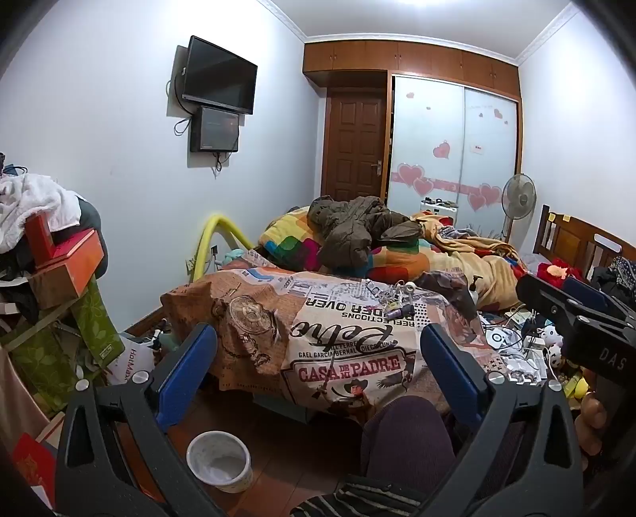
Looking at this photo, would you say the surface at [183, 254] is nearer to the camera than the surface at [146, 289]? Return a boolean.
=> false
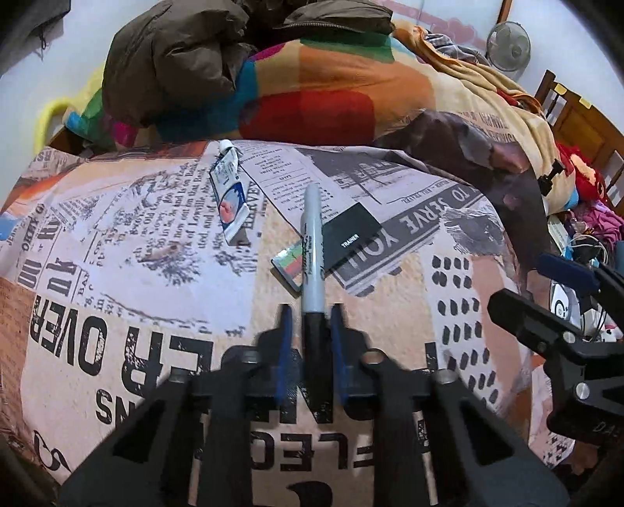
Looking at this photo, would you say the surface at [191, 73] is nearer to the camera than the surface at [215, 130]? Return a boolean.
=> true
